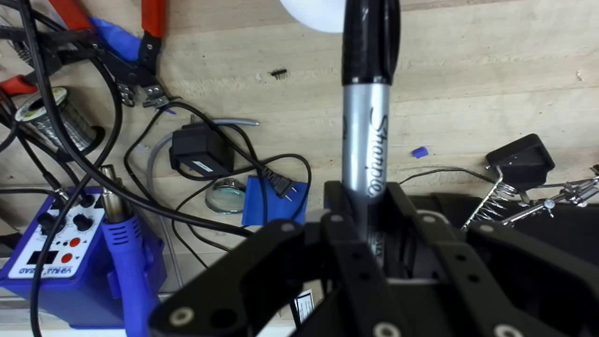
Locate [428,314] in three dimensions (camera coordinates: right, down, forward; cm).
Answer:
(3.1, 3.6, 8.5)

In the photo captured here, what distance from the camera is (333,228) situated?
0.121 metres

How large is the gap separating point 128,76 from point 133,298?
255 mm

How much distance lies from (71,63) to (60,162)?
16.2 centimetres

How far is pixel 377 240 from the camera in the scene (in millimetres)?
157

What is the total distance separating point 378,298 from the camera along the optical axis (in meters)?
0.079

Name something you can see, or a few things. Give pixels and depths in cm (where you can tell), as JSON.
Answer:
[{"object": "black stand", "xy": [522, 162], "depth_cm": 38.5}, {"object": "solder spool", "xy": [68, 123]}, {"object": "blue station", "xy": [91, 278], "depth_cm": 39.2}, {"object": "black adapter", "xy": [203, 150], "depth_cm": 33.1}]

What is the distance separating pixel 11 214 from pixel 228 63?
43.0 cm

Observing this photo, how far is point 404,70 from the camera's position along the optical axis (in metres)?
0.317

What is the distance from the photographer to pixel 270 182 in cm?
41.5

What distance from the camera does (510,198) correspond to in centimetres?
40.7

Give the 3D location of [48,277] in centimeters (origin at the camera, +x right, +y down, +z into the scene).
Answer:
(-28.0, 12.1, 38.2)

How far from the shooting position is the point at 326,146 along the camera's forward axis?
0.391m

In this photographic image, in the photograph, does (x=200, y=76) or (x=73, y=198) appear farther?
(x=73, y=198)

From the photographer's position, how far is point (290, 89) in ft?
1.100

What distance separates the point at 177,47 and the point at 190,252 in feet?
1.228

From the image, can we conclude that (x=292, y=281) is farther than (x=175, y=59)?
No

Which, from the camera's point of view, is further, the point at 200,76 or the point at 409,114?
the point at 409,114
